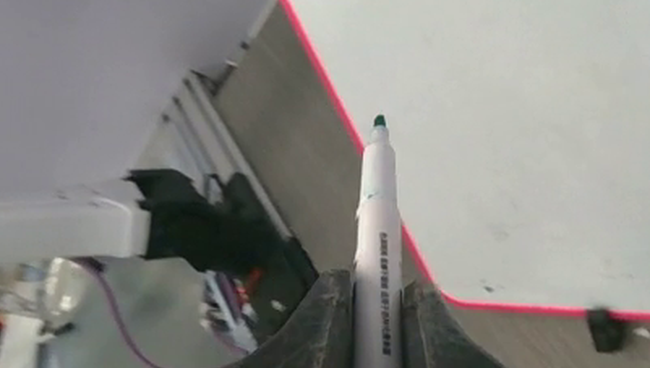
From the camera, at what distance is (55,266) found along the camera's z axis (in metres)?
1.05

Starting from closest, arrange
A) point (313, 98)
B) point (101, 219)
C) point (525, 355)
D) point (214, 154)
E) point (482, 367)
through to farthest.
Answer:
1. point (482, 367)
2. point (525, 355)
3. point (101, 219)
4. point (313, 98)
5. point (214, 154)

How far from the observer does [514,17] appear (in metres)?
0.35

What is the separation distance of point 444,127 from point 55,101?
640mm

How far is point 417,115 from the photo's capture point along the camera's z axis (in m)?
0.43

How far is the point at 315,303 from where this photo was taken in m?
0.12

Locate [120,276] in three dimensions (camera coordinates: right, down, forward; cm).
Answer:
(-27.5, 12.7, 98.2)

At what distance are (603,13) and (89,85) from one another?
2.405 feet

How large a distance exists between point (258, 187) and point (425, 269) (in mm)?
315

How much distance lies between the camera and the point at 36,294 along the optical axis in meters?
1.04

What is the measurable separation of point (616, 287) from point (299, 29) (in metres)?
0.25

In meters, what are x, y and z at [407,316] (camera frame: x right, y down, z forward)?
(0.014, 0.023, 0.120)

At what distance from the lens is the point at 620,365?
1.450ft

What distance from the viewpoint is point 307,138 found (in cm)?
74.9

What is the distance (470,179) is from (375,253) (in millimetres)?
303

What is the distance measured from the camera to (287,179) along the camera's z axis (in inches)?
29.86

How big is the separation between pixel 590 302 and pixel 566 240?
5.0 centimetres

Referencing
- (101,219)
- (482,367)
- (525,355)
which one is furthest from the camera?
(101,219)

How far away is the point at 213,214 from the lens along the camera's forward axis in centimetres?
68.6

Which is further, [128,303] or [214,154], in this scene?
[128,303]

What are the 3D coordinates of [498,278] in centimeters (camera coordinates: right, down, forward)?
(12.0, 6.5, 47.3)

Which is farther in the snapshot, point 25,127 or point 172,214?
point 25,127
